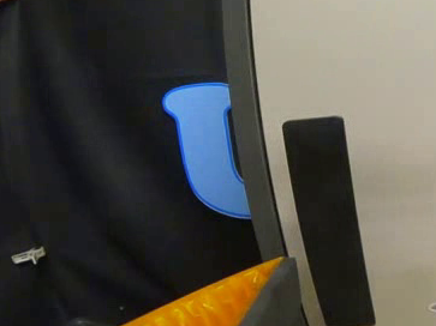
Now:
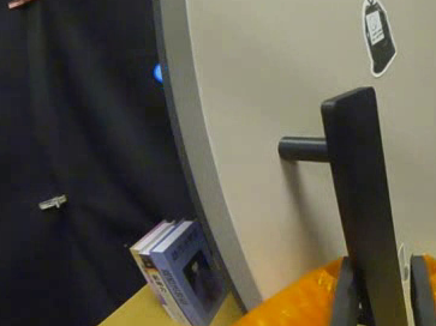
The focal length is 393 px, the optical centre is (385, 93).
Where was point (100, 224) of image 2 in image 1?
[88, 283]
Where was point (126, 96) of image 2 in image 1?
[119, 123]
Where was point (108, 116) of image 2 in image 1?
[97, 148]
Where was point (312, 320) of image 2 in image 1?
on the gripper
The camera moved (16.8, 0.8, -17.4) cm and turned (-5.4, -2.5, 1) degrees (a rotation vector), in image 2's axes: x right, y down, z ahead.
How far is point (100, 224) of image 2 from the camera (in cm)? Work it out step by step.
In image 1: (88, 283)
Lens distortion: too large to triangulate
Depth by eye ≈ 84.5 cm
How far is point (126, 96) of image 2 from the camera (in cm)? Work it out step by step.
In image 1: (119, 123)
Lens distortion: too large to triangulate
Depth by eye ≈ 85.9 cm
